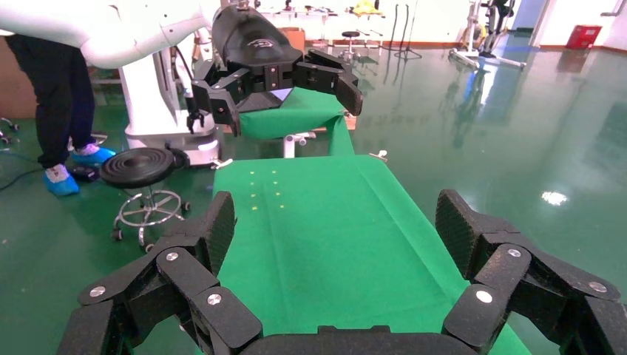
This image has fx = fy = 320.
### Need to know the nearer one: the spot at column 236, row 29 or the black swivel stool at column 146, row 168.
the spot at column 236, row 29

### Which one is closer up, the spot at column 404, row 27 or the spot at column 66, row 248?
the spot at column 66, row 248

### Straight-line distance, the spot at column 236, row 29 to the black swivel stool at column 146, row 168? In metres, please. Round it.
roughly 1.3 metres

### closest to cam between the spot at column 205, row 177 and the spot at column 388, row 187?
the spot at column 388, row 187

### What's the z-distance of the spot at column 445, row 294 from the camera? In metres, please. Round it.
roughly 0.7 metres

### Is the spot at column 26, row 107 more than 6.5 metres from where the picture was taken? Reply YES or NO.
NO

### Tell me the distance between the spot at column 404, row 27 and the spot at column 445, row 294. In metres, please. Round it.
roughly 4.9 metres

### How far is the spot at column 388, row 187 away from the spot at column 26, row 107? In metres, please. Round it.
roughly 3.2 metres

